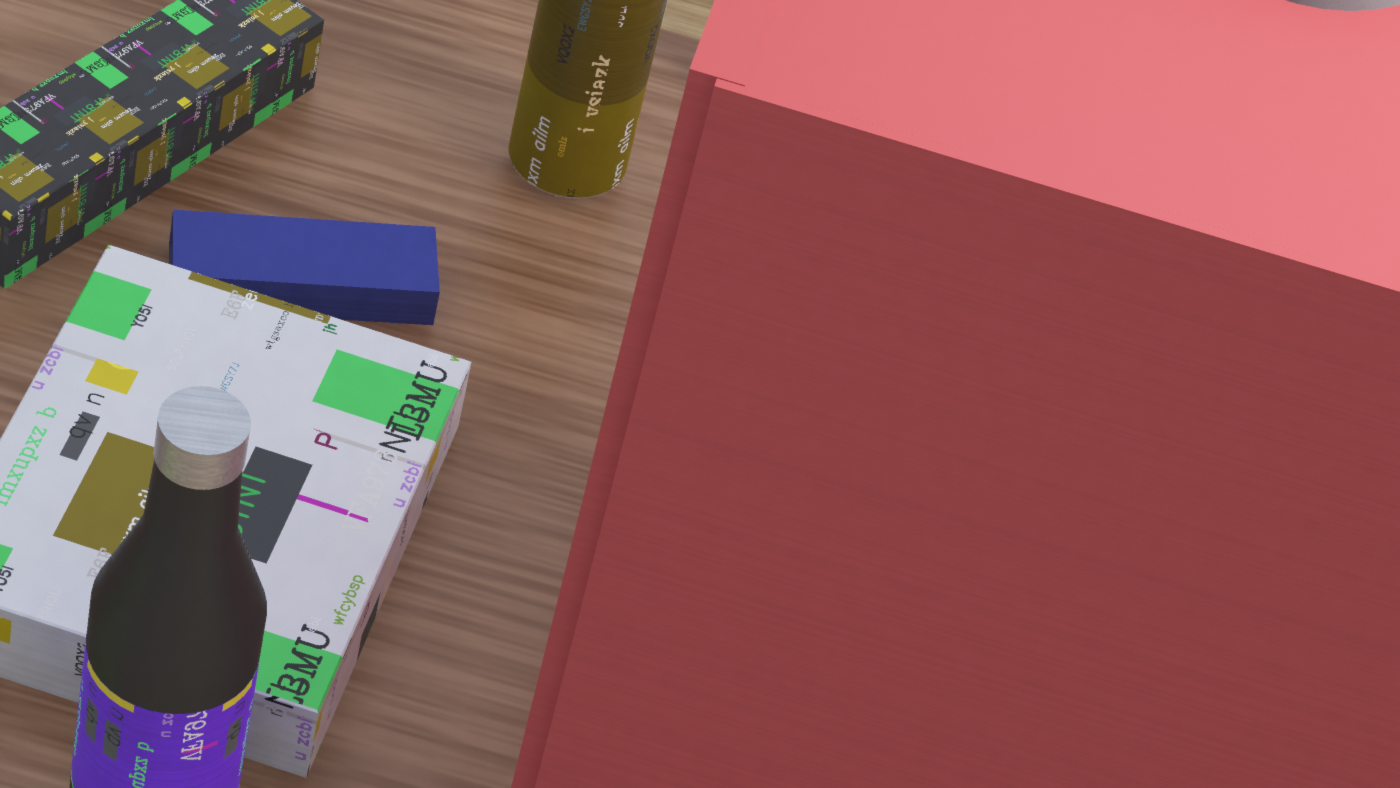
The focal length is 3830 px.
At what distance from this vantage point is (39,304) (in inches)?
62.05

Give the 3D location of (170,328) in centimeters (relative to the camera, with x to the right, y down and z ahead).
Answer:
(-21.1, -2.6, 152.4)

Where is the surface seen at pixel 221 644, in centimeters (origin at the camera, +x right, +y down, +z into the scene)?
(-16.1, 8.4, 128.6)

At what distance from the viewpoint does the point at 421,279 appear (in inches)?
62.93

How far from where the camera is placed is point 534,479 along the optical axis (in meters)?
1.561

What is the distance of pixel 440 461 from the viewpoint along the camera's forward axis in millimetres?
1547

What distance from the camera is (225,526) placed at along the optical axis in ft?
4.138

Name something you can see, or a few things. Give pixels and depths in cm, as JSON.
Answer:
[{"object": "box", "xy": [303, 486], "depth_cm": 148.1}]

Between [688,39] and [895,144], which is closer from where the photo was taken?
[895,144]

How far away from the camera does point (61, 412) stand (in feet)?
4.867

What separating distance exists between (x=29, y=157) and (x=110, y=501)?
0.187m

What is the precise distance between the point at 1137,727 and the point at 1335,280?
209 mm

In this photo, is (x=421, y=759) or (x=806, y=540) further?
(x=421, y=759)

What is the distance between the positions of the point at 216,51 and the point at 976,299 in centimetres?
59.5

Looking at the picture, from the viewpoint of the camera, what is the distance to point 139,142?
1597 millimetres

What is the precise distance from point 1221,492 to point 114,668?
1.263 ft

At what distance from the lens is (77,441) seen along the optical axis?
147.5 cm

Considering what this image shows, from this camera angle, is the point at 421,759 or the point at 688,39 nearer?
the point at 421,759
